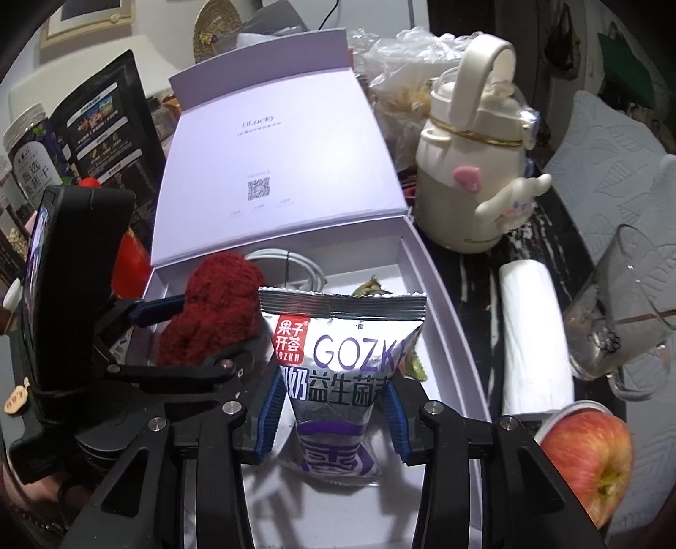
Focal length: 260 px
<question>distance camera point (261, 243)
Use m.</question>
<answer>about 0.191 m</answer>
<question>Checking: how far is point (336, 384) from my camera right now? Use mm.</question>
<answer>about 92 mm</answer>
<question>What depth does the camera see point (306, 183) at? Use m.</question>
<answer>about 0.195 m</answer>
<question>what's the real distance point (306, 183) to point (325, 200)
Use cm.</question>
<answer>about 2.3 cm</answer>
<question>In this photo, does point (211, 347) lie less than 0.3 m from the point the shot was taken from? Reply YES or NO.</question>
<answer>YES</answer>
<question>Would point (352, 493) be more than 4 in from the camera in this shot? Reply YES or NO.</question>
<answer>YES</answer>
